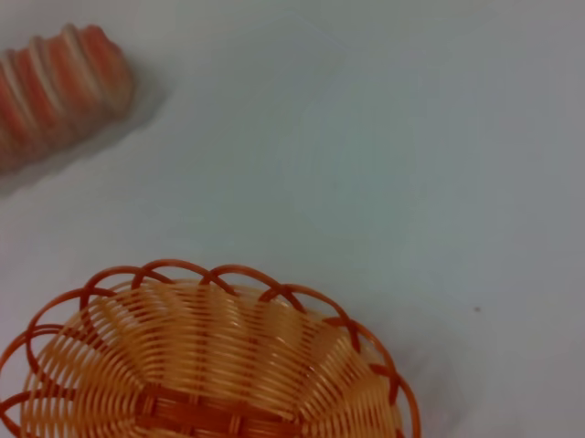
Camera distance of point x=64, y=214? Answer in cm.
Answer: 35.4
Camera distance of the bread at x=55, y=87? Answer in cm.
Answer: 31.9
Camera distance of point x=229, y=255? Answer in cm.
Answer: 32.2
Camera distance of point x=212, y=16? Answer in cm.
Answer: 39.9
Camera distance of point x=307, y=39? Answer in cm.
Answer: 38.1
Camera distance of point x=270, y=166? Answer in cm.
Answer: 35.0
